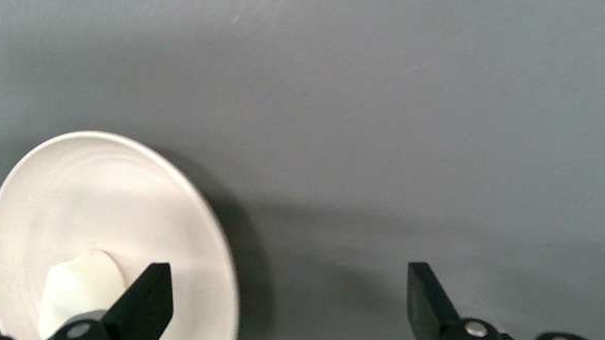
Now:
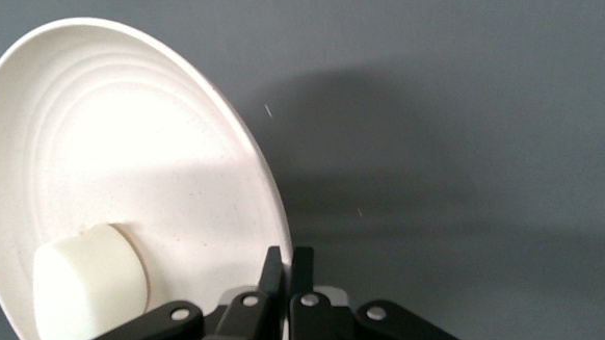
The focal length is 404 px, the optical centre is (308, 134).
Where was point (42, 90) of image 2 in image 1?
out of view
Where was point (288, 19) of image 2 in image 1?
out of view
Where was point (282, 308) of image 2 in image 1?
on the gripper
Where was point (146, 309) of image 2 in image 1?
out of view
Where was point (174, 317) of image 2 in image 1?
on the gripper
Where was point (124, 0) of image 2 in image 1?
out of view
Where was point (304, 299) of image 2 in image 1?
on the gripper
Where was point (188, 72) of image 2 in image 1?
moved
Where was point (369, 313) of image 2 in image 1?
on the gripper
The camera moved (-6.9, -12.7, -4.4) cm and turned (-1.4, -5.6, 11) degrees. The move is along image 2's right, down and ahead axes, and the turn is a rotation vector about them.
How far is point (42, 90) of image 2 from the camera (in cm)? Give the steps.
Match in image 1: out of view, so can't triangulate
Depth by eye ≈ 20.0 cm
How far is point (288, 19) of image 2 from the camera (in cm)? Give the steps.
Match in image 1: out of view, so can't triangulate
Depth by eye ≈ 28.8 cm
